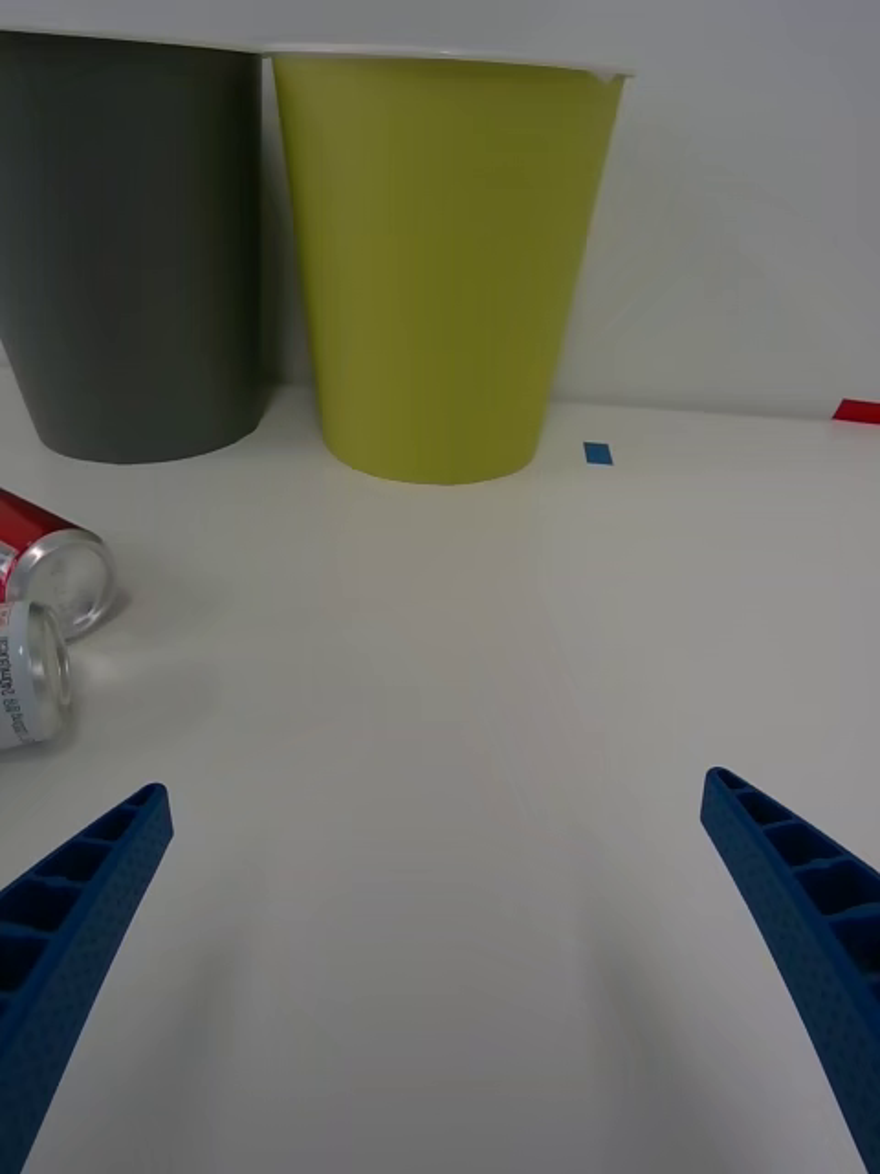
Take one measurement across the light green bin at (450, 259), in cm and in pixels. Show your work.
Actual span ≈ 22.5 cm
Edge pixels: (442, 483), (449, 61)
Span in pixels = √((449 - 442)² + (483 - 61)²) = 422 px
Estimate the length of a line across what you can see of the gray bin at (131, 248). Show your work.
Actual span ≈ 22.8 cm
Edge pixels: (139, 43), (139, 463)
Span in pixels = 463 - 43 = 420 px
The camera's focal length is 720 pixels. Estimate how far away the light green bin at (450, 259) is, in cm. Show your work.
Depth = focal length · actual span / span in pixels = 720 · 22.5 / 422 = 38.4 cm
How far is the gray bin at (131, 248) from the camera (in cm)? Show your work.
Depth = focal length · actual span / span in pixels = 720 · 22.8 / 420 = 39.1 cm
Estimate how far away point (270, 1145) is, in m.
0.175
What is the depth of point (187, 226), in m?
0.399
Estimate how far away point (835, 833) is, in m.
0.261
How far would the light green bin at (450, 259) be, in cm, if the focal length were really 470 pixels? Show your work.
Depth = focal length · actual span / span in pixels = 470 · 22.5 / 422 = 25.1 cm
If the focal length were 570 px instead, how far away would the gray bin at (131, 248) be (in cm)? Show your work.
Depth = focal length · actual span / span in pixels = 570 · 22.8 / 420 = 30.9 cm
